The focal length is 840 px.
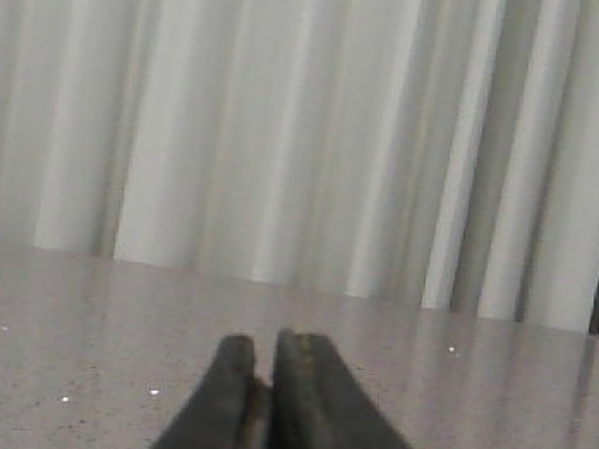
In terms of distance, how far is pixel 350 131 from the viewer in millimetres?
1180

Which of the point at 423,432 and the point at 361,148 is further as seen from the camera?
the point at 361,148

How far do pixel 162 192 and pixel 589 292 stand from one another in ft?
2.010

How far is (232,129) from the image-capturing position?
1190mm

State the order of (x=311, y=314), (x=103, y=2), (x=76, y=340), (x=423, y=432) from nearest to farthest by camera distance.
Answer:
(x=423, y=432) → (x=76, y=340) → (x=311, y=314) → (x=103, y=2)

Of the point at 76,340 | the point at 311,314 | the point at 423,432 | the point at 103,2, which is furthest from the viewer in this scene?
the point at 103,2

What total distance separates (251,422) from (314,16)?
1.073 meters

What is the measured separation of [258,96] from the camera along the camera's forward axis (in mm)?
1168

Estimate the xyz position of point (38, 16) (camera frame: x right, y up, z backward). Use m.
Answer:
(-0.357, 0.285, -1.140)

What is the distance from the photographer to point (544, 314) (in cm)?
122.0

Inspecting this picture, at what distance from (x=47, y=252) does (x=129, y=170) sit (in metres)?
0.163

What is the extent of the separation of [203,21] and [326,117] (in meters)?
0.215

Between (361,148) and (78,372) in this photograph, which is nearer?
(78,372)

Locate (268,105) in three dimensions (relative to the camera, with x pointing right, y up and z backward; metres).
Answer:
(-0.043, 0.165, -1.157)

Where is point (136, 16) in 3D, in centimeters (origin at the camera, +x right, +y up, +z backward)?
(-22.7, 29.0, -116.0)

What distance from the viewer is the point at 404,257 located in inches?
47.72

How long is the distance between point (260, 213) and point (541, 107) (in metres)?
0.413

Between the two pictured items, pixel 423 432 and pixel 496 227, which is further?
pixel 496 227

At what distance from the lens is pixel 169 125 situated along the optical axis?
45.00 inches

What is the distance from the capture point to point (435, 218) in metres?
1.193

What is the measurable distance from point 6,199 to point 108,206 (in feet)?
0.466

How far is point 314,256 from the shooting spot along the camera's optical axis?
1218 millimetres

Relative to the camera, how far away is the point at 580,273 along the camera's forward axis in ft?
3.923
